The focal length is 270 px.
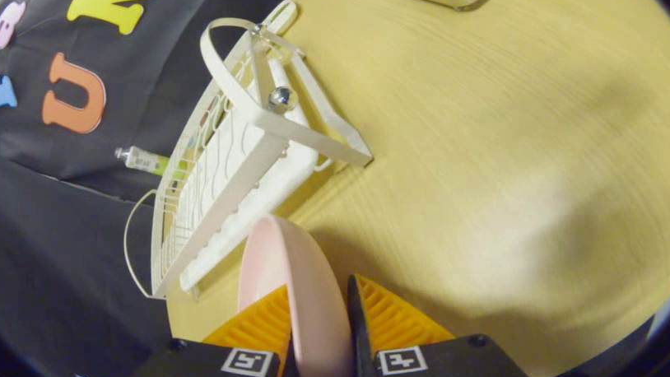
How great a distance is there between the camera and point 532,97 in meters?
0.099

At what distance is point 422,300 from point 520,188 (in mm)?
82

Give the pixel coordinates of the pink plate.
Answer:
(295, 300)

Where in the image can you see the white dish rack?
(239,160)

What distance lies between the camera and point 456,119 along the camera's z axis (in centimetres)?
13.4

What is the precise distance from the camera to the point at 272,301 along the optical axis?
11.3cm

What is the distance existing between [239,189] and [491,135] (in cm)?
14.7

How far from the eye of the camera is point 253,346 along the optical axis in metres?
0.076

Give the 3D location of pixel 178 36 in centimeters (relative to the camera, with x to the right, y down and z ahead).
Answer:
(-44.4, -48.7, 52.7)

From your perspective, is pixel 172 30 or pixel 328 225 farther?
pixel 172 30

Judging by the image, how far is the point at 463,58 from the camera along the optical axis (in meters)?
0.133

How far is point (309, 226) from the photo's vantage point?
0.686ft

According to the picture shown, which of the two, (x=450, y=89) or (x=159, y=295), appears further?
(x=159, y=295)

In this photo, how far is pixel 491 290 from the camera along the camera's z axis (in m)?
0.100

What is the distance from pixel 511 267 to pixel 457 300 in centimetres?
3.4

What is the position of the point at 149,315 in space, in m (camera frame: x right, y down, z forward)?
(-0.644, 0.529, 0.648)

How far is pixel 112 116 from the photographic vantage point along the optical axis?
625 mm

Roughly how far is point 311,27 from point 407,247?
34.3cm
